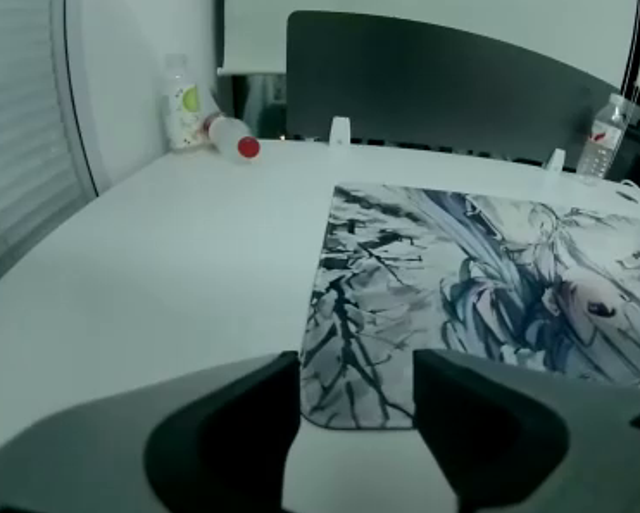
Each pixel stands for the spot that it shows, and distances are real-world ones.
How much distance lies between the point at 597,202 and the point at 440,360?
1.905 feet

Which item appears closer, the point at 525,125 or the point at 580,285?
the point at 580,285

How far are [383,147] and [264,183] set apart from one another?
0.948 ft

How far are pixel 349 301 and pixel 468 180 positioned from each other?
33.1 centimetres

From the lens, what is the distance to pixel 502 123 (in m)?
0.423

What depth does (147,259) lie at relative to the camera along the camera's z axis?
0.732 ft

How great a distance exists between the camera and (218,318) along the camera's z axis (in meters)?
0.175

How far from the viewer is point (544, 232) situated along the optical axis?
0.253 metres

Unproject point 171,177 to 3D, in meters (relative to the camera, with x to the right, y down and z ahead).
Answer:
(-0.231, -0.117, 0.372)

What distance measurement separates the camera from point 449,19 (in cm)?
42.6

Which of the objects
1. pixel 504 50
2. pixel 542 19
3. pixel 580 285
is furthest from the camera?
pixel 542 19

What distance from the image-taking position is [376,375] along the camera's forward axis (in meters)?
0.141

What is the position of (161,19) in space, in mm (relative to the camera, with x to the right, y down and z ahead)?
(-315, -423, 342)

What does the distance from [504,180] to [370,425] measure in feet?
1.526

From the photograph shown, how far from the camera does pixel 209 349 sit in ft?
0.514

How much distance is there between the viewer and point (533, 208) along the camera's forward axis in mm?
303

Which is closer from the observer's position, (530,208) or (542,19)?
(530,208)

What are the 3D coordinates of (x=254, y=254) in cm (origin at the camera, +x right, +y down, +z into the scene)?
(-5.7, -0.1, 22.9)

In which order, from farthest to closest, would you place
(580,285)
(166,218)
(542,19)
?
(542,19) > (166,218) > (580,285)

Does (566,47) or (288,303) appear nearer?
(288,303)

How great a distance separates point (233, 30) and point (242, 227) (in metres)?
0.574

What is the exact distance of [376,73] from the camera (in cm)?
40.1

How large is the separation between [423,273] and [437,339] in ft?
0.211
